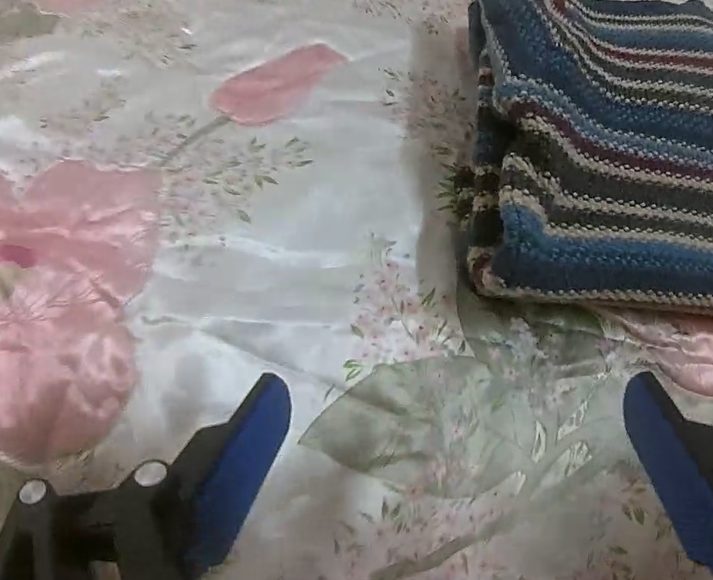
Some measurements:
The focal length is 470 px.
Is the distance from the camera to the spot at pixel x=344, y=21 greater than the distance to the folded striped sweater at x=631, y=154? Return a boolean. true
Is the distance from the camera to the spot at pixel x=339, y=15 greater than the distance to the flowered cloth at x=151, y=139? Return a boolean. true
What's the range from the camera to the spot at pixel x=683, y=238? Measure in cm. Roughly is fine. about 21 cm
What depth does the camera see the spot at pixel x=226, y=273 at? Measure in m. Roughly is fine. about 0.24 m
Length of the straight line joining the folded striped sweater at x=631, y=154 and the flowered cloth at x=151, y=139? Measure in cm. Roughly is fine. about 30 cm
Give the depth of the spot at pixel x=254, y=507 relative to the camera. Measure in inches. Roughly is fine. about 8 in
